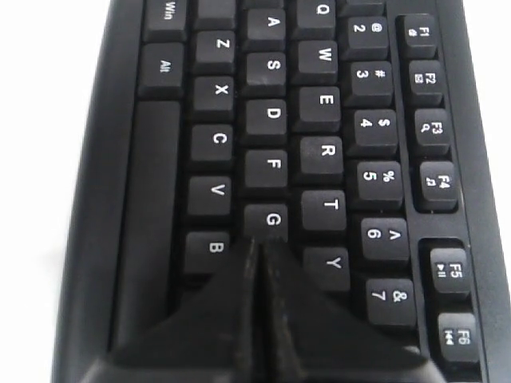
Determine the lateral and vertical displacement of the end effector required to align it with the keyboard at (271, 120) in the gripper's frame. right by 0.5 cm, then up by 4.3 cm
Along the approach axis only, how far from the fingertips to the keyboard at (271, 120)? 3.6 cm
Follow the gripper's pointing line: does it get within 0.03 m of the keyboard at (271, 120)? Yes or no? no
